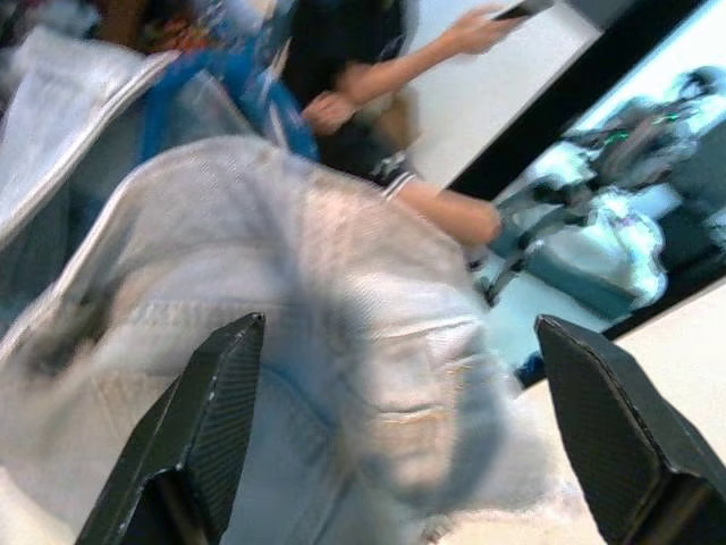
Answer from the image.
<question>For the spot at pixel (290, 30) and the spot at pixel (605, 445), how much farther from the camera is the first? Use m.</question>
<answer>Depth difference is 0.975 m.</answer>
<question>Give me the range from the camera to the spot at pixel (268, 198). Use m.</question>
<answer>0.128 m.</answer>
<question>Tell me if the spot at pixel (112, 295) is nearer to the camera than 0.3 m.</question>
<answer>Yes</answer>
<question>Is the spot at pixel (681, 493) or is the spot at pixel (497, 441) the farther one from the camera?</question>
<answer>The spot at pixel (497, 441) is farther.</answer>
<question>At what distance from the camera does the spot at pixel (490, 405) appear? Use m.</question>
<answer>Around 0.119 m.</answer>
